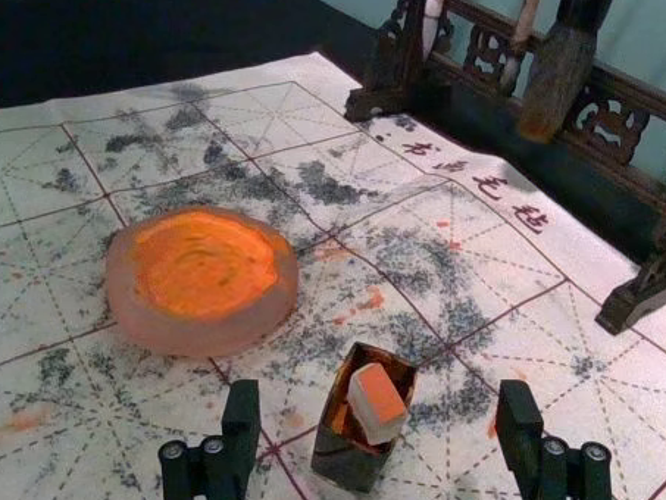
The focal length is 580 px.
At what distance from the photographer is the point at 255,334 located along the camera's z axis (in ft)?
0.898

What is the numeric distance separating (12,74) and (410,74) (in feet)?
1.056

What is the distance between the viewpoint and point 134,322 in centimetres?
26.7

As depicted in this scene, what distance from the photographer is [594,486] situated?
129mm

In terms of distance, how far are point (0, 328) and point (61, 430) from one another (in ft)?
0.225

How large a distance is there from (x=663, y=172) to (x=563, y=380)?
228 millimetres

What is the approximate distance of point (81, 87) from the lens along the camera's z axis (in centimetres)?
46.1

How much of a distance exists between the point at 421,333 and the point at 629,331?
4.55 inches

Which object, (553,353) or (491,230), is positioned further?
(491,230)

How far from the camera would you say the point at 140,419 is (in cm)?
24.2

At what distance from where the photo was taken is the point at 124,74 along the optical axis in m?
0.485

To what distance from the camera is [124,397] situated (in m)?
0.250

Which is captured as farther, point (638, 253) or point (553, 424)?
point (638, 253)

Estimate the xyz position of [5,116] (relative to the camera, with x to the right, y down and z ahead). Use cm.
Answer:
(-23.4, -9.6, 41.4)

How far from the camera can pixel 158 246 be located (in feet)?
0.996

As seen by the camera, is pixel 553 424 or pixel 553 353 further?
pixel 553 353

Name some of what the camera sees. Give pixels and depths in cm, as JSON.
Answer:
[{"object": "dark open-topped box", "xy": [352, 458], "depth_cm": 20.9}, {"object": "gridded calligraphy mat", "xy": [5, 288], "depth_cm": 28.9}, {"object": "small orange-ended block", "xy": [378, 402], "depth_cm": 17.1}]

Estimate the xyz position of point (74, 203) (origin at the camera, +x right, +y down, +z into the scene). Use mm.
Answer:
(-153, -28, 346)
